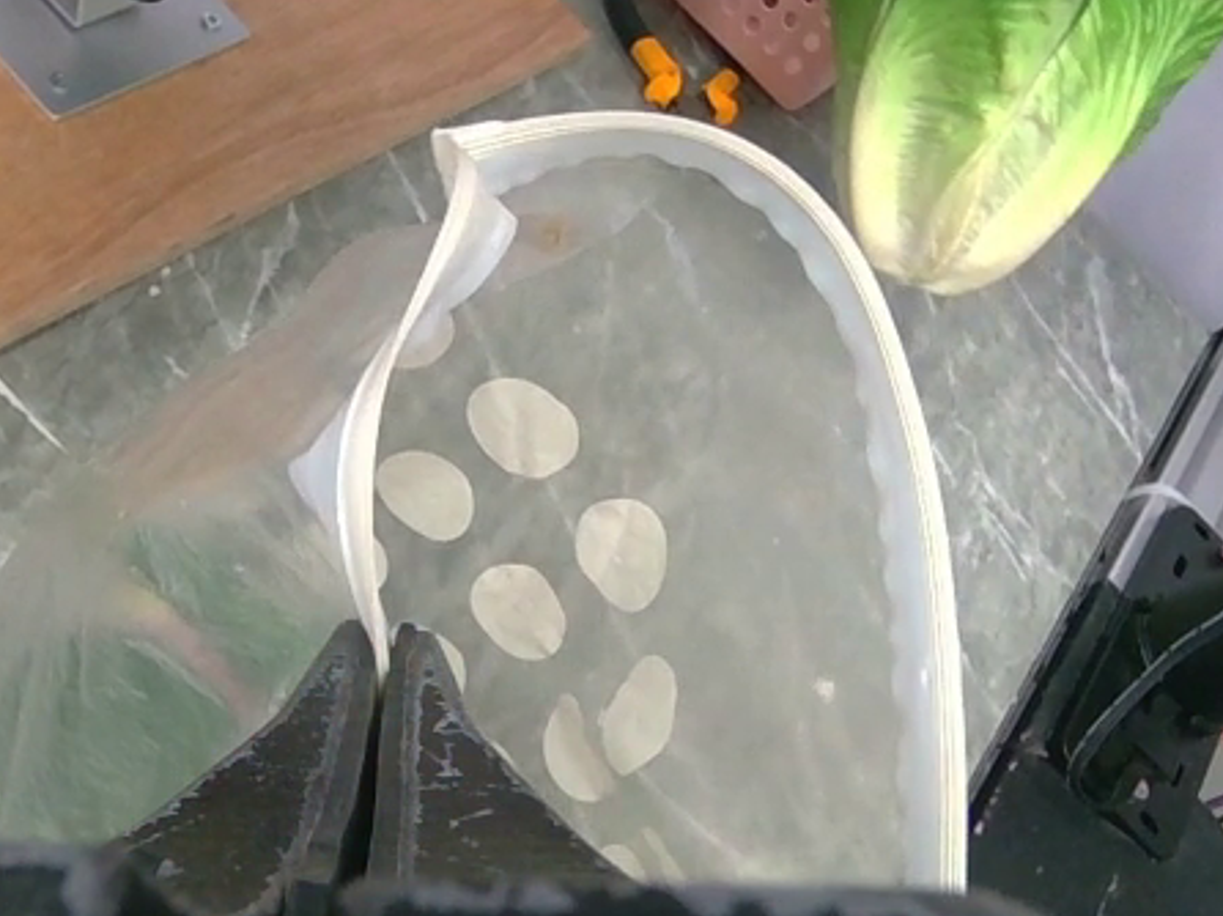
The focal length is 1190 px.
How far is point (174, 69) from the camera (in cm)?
46.3
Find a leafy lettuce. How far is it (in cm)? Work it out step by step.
Location: (1024, 34)
Edge pixels: (838, 75), (1212, 47)
Apparent size = √((1212 − 838)² + (75 − 47)²) = 375 px
Real size ≈ 12.8 cm
Distance from the camera = focal length × real size / apparent size = 1190 × 12.8 / 375 = 40.6 cm
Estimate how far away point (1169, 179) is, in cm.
70.9
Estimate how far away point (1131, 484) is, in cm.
62.1
